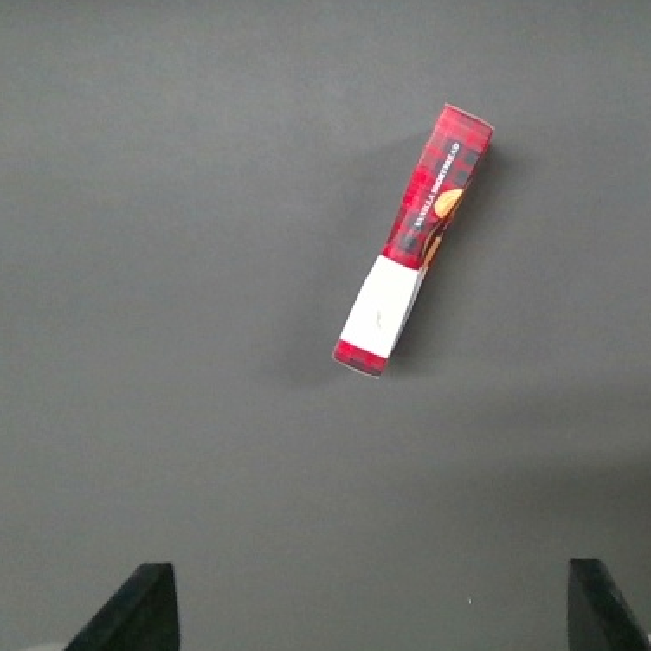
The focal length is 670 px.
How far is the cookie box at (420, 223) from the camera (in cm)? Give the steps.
Physical size ≈ 21.3 cm
Opposite edges: (353, 368), (471, 115)
Size in the image = √((471 - 353)² + (368 - 115)²) = 279 px
Depth = focal length × physical size / size in the image = 670 × 21.3 / 279 = 51.2 cm
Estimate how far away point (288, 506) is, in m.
0.663
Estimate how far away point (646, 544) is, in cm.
65.7
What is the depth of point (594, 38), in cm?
57.1
